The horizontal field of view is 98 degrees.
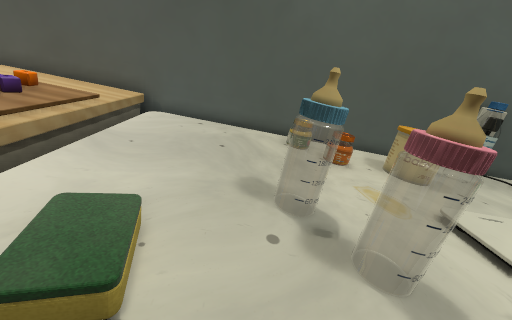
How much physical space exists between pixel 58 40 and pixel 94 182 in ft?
1.806

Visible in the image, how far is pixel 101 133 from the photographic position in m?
0.401

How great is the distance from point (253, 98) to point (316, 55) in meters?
0.205

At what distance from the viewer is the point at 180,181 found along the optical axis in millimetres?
305

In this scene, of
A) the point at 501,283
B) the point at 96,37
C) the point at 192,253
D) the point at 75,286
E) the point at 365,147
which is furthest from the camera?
the point at 365,147

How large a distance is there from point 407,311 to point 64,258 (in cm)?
25.6

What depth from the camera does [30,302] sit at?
4.60 inches

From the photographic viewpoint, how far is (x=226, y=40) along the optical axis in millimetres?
586

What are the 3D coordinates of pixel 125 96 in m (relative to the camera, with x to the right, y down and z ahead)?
(-0.311, -0.151, 0.535)

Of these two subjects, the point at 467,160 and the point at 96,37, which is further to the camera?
the point at 96,37

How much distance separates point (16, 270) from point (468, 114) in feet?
0.989

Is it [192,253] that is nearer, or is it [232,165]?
[192,253]

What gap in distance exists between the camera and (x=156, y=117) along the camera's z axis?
569 mm

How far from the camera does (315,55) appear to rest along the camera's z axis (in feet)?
1.994

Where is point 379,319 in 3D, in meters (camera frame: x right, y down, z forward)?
(0.097, 0.125, 0.176)

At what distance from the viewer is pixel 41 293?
0.116m

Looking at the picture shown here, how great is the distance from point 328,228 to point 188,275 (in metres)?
0.173

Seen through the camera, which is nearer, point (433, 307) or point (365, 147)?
point (433, 307)

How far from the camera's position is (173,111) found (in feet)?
2.126

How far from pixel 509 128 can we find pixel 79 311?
3.570ft

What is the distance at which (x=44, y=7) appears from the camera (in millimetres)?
544

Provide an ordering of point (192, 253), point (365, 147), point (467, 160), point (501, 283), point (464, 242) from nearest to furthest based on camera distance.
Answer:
point (467, 160), point (192, 253), point (501, 283), point (464, 242), point (365, 147)

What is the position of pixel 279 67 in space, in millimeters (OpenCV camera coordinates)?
(64, -254, 615)
